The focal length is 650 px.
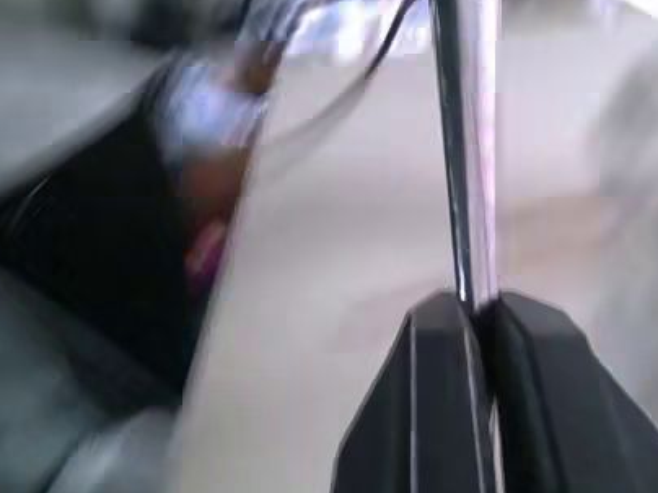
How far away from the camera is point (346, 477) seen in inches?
2.49

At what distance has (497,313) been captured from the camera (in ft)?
0.275

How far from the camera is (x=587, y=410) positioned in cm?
6.4

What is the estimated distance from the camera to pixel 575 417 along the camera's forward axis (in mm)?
63

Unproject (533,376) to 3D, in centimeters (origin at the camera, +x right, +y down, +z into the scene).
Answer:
(2.2, 1.4, 6.8)

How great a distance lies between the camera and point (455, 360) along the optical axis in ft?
0.238

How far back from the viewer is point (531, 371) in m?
0.069

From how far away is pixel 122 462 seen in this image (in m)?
0.376

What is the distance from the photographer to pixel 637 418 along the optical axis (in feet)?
0.211

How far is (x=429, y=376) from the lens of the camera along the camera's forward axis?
0.231 feet
